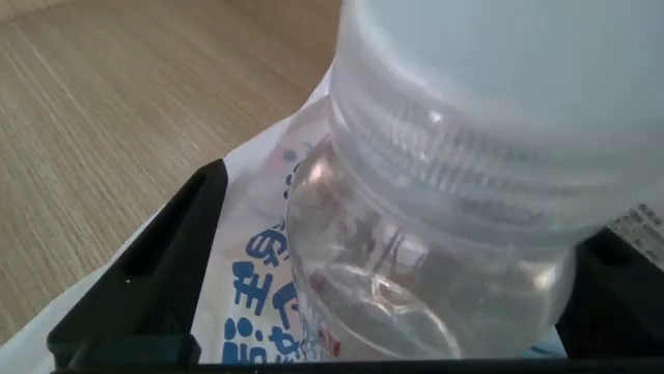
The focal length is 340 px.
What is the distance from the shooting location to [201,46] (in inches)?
11.08

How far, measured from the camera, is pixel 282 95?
9.96 inches

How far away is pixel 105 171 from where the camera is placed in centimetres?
21.1

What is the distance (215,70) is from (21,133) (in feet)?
0.446

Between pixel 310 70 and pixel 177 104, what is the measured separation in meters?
0.104

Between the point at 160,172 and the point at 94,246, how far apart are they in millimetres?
55

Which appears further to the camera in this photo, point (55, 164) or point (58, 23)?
point (58, 23)

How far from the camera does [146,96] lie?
0.814 ft

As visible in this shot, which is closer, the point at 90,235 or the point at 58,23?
the point at 90,235

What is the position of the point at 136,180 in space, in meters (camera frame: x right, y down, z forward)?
(-0.120, -0.003, 0.209)

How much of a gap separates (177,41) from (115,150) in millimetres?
118

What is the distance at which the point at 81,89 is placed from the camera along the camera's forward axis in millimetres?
249

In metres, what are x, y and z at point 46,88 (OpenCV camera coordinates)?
(-0.211, -0.072, 0.248)

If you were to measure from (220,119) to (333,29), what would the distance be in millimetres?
137

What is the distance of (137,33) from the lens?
0.944 ft

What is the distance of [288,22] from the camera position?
303 millimetres

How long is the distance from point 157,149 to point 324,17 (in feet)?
0.626

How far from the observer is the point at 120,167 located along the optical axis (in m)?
0.213

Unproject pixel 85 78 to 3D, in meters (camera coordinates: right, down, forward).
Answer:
(-0.187, -0.082, 0.256)

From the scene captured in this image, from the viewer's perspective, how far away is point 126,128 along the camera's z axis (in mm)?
231
